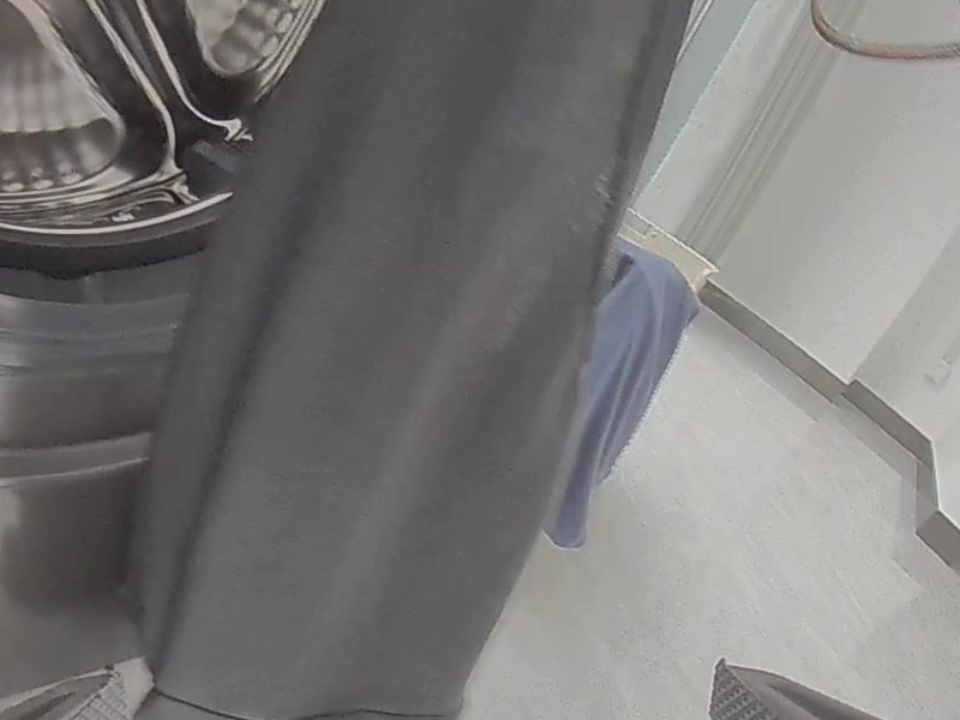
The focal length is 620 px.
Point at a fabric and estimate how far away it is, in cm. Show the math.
Position in the image: (363, 436)
Edge pixels: (226, 213), (592, 316)
Span in pixels = √((592 − 226)² + (316 − 213)²) = 380 px
Actual span ≈ 10.9 cm
Depth = focal length × actual span / span in pixels = 620 × 10.9 / 380 = 17.8 cm
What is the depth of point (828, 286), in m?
1.966
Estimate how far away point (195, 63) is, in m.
0.473
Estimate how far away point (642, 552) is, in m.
0.813
